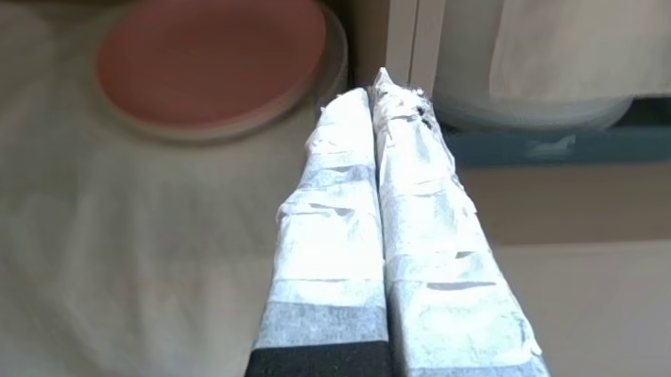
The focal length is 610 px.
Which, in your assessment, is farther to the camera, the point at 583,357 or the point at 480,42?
the point at 583,357

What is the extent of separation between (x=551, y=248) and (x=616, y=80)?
140mm

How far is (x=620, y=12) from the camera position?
0.424 m

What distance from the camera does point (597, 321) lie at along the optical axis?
0.560 meters

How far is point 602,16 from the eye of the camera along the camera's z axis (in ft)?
1.396

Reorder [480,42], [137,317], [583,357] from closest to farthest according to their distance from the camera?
[480,42] → [137,317] → [583,357]

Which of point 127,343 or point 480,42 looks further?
point 127,343

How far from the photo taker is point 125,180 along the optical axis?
45.2 centimetres

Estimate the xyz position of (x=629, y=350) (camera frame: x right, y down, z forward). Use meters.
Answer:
(0.288, 0.157, 0.606)

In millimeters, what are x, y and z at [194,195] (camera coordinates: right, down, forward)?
(-104, 4, 452)

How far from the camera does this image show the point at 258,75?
48.6 centimetres

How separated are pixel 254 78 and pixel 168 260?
157mm

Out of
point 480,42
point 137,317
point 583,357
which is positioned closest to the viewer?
point 480,42

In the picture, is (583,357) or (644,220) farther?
(583,357)

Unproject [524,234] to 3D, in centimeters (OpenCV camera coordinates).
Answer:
(14.9, 3.6, 48.2)

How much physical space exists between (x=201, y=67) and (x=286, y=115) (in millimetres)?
101

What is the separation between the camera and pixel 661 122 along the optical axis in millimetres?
507

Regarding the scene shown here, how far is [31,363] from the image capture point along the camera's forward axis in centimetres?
52.6

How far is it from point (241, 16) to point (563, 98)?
28.6 cm

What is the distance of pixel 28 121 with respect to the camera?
476 mm

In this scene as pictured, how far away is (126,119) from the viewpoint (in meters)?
0.448

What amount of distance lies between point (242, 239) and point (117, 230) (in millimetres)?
94

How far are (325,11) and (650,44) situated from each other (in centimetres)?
25.5
